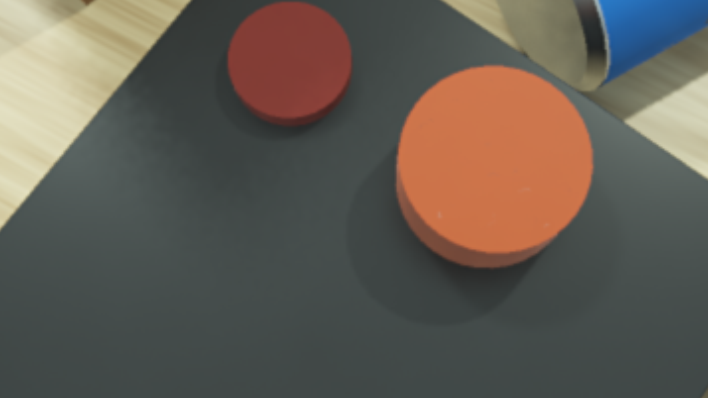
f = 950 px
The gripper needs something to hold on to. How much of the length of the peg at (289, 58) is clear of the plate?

0.6 cm

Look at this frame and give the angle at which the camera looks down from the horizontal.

76°

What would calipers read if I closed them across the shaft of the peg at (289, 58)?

3.0 cm

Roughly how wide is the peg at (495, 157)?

4.4 cm

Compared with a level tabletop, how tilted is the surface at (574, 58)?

90°

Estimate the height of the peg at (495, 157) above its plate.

2.0 cm

